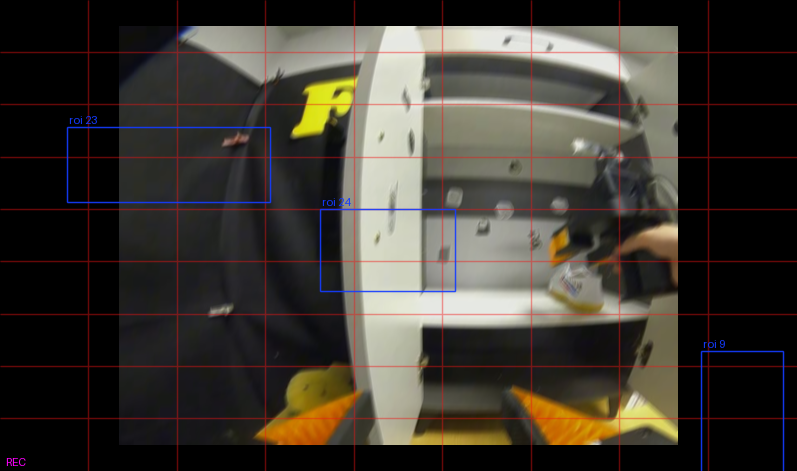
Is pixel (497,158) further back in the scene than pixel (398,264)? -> Yes
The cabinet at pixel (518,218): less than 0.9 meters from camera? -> Yes
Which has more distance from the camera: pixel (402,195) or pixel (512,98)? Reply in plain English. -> Pixel (512,98) lies farther out.
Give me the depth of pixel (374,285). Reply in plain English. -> Pixel (374,285) sits about 0.203 meters away.
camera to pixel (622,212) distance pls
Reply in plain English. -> It's roughly 0.195 meters from the lens.
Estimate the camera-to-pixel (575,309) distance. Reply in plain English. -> Roughly 0.398 meters from the viewpoint.
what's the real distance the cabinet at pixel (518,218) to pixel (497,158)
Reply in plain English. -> It comes to 0.202 meters.
